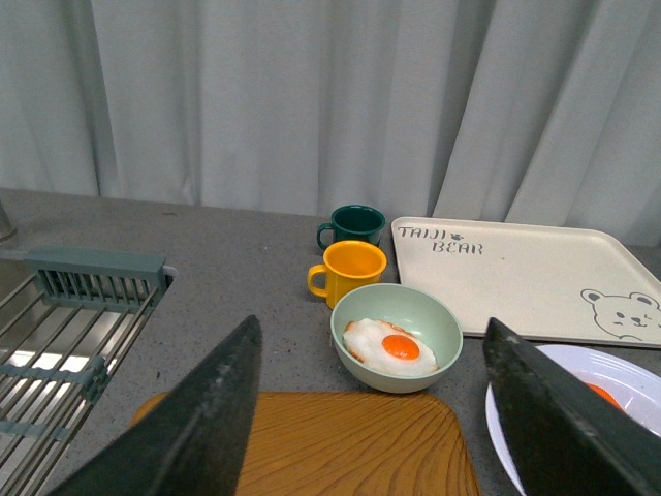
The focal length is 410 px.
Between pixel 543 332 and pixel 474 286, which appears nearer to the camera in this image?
pixel 543 332

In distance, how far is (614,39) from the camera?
527 mm

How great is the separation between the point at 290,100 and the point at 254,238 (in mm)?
219

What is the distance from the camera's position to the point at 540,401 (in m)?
0.075

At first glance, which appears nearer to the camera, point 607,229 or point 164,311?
point 164,311

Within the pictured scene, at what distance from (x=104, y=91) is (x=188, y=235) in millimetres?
267

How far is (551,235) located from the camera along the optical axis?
0.702 meters

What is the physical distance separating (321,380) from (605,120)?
0.544 m

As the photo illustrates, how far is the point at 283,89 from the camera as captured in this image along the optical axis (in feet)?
2.006

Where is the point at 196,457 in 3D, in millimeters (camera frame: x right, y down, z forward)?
(-21, 31, 63)

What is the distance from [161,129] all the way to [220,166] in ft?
0.355

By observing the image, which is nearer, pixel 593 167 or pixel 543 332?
pixel 543 332

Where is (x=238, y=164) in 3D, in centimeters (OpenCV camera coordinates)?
(-15.4, -15.0, 69.0)

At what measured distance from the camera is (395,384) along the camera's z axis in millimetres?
381

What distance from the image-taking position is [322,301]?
53.7cm

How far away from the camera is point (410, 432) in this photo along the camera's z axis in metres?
0.373

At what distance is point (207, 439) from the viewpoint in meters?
0.067

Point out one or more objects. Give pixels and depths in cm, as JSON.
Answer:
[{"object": "pale green bowl", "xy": [402, 304], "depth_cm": 47.7}, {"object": "fried egg", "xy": [389, 348], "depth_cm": 43.5}]
